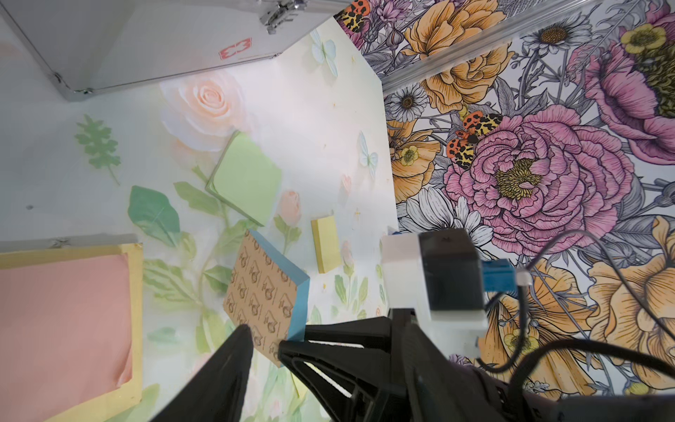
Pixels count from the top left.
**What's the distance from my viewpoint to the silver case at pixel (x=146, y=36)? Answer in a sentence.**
The range from the camera to the silver case at pixel (x=146, y=36) is 13.6 cm.

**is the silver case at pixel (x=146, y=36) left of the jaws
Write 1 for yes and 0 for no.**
1

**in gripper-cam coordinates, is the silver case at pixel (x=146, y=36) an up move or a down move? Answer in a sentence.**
To point straight at the silver case at pixel (x=146, y=36), the robot's hand shifts in its camera picture up.

